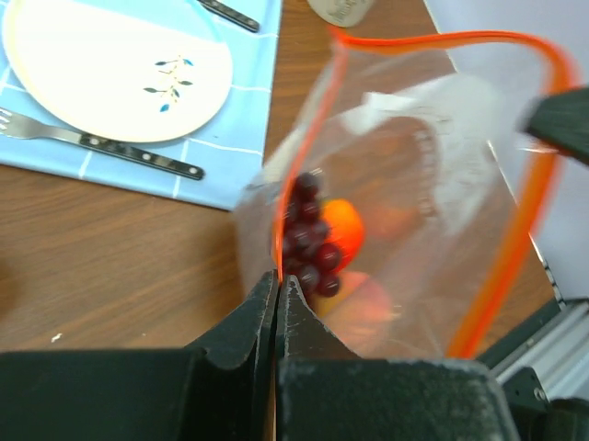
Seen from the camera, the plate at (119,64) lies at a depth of 0.361 m.
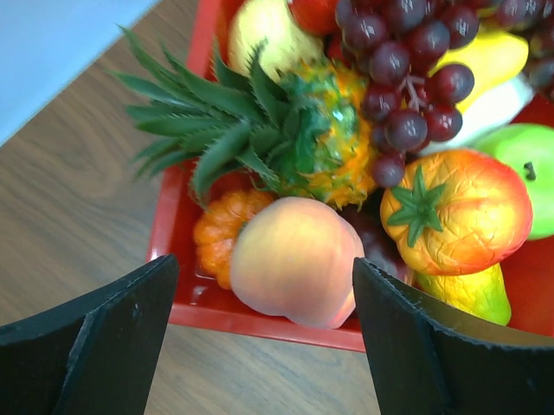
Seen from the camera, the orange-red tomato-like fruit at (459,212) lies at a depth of 0.170 m.
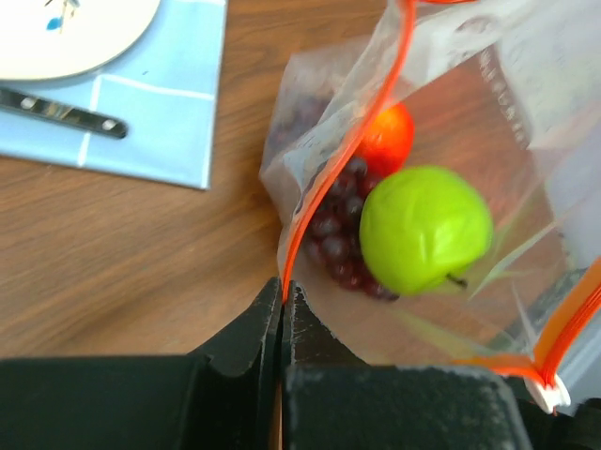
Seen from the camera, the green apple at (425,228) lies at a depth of 0.215 m.
